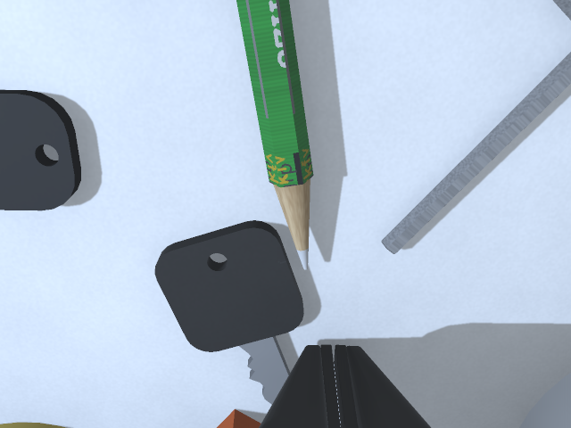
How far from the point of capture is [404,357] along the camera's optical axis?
0.108 meters

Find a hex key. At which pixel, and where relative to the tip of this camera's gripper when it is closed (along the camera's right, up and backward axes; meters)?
[484,150], offset (0.025, 0.042, 0.020)

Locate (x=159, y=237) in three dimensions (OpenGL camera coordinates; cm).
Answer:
(-2.5, -0.5, -9.5)

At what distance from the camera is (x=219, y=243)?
0.092 meters

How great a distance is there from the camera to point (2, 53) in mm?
80

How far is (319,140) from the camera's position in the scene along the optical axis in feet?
0.286

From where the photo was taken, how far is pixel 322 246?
0.315 feet

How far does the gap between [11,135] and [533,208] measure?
0.097 m

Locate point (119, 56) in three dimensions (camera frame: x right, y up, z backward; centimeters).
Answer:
(-2.8, 2.6, -8.1)

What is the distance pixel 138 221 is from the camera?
0.093m

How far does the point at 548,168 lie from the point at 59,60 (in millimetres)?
89

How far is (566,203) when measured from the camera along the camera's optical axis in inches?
3.67

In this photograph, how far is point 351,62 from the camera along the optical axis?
8.2 cm
